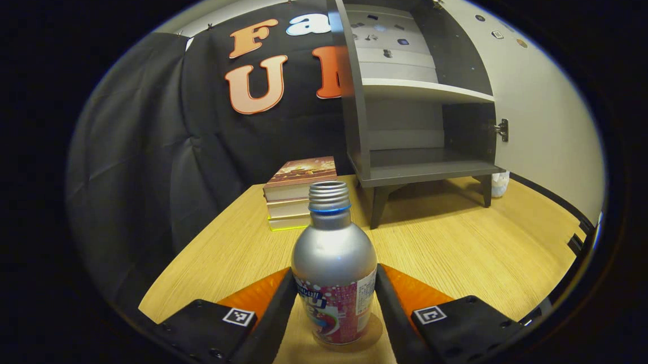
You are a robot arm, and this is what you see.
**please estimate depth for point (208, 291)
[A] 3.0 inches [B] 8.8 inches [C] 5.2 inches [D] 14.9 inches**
[B] 8.8 inches

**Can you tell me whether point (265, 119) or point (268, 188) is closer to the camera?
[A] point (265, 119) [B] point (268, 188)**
[B] point (268, 188)

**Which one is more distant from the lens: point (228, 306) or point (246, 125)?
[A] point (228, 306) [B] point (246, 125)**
[B] point (246, 125)

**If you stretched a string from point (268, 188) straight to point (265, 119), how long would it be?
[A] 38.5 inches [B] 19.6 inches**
[B] 19.6 inches

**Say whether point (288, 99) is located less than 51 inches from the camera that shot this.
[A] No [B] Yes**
[B] Yes

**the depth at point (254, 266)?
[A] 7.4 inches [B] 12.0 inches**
[B] 12.0 inches

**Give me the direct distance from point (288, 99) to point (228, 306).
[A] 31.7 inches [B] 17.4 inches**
[A] 31.7 inches

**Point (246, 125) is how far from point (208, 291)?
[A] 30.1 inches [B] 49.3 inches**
[A] 30.1 inches

